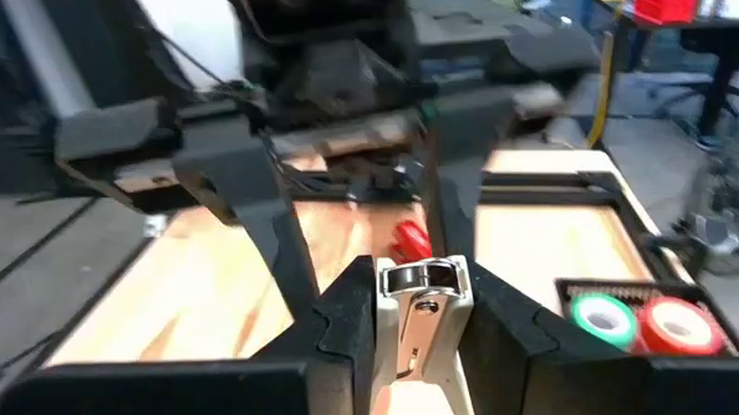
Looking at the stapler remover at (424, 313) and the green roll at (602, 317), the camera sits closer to the stapler remover.
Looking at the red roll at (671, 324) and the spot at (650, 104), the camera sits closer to the red roll at (671, 324).
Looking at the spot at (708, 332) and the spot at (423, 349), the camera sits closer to the spot at (423, 349).
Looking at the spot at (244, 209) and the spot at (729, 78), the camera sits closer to the spot at (244, 209).
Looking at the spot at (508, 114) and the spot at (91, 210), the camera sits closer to the spot at (508, 114).
